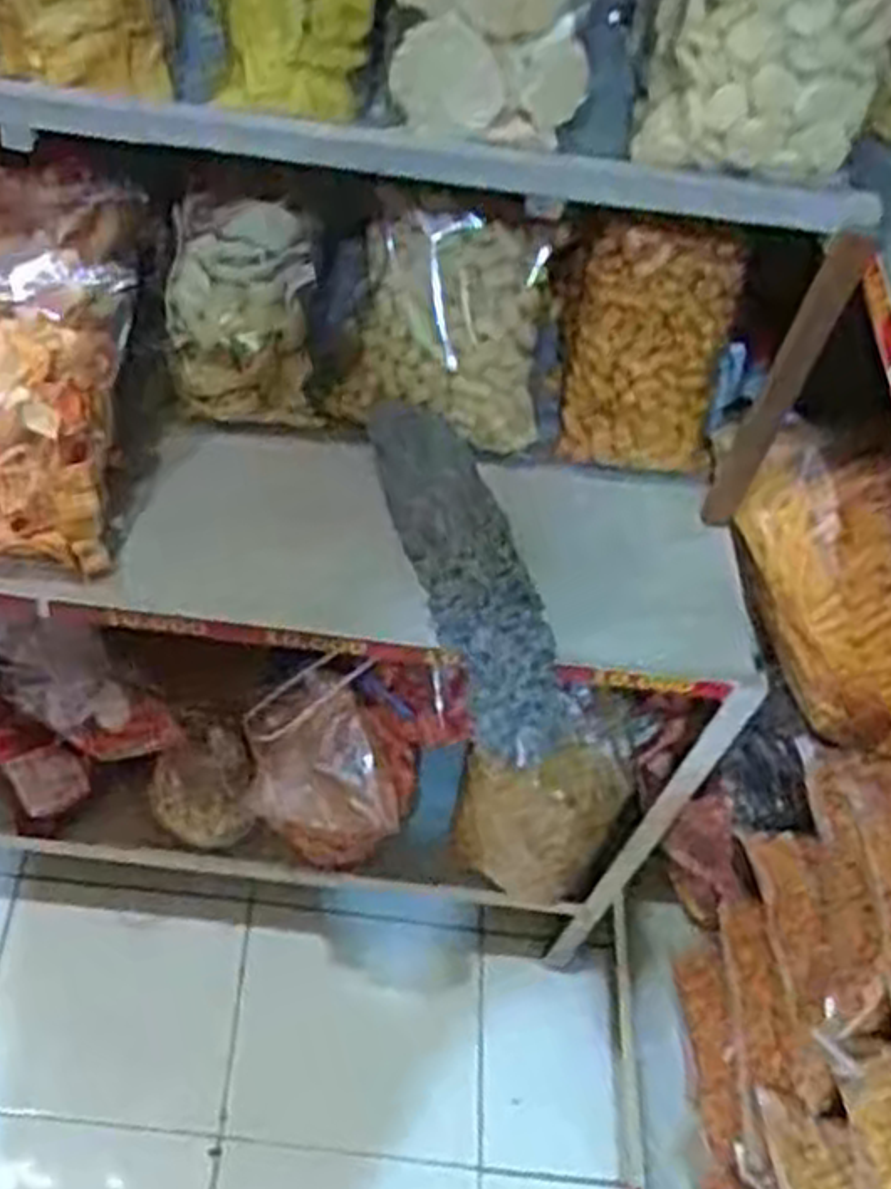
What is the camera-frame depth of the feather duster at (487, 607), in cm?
107.6
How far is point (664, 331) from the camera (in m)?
1.105
